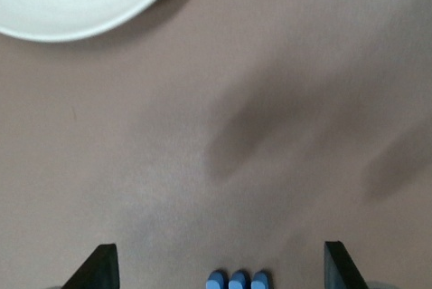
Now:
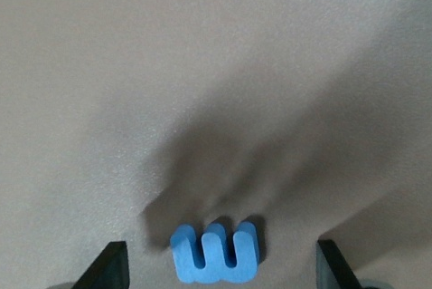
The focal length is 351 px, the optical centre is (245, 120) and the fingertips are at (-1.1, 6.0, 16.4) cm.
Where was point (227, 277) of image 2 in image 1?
out of view
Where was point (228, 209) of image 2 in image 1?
[247, 263]
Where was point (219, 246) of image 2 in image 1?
out of view
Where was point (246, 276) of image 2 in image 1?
out of view
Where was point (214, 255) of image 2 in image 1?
out of view
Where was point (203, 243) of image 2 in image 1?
[229, 287]
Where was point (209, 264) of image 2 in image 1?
out of view
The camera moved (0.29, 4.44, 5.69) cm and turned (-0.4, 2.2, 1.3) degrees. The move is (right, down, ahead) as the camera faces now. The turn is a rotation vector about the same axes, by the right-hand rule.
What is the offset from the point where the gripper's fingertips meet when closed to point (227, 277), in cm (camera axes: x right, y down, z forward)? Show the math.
In image 1: out of view, so can't triangulate
Estimated depth ≈ 14.7 cm
Right of the camera = (x - centre x) × depth / focal length = (227 - 245) × 14.7 / 351 = -0.8 cm
Down from the camera = (y - centre y) × depth / focal length = (277 - 120) × 14.7 / 351 = 6.6 cm
Offset = (right, down, depth) - fingertips = (-0.8, 6.6, 14.7) - (-1.1, 6.0, 16.4) = (0.3, 0.6, -1.7) cm
Between the fingers? yes
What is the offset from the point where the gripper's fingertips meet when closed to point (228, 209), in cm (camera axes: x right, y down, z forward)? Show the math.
In image 1: (247, 263)
Lens distortion: small
Corrected for the turn = (247, 263) rotated by (0.4, -2.2, -1.3) degrees = (237, 260)
Disparity in y = 260 - 209 = 51 px
Pixels from centre = 260 - 120 = 140 px
Depth = (focal length × move down - pixels from centre × move ahead) / disparity = (351 × 4.44 - 140 × 5.69) / 51 = (1558.44 - 796.6) / 51 = 761.84 / 51 = 14.9 cm
Right of the camera = (x - centre x) × depth / focal length = (228 - 245) × 14.9 / 351 = -0.7 cm
Down from the camera = (y - centre y) × depth / focal length = (209 - 120) × 14.9 / 351 = 3.8 cm
Offset = (right, down, depth) - fingertips = (-0.7, 3.8, 14.9) - (-1.1, 6.0, 16.4) = (0.4, -2.2, -1.5) cm
Between the fingers? no
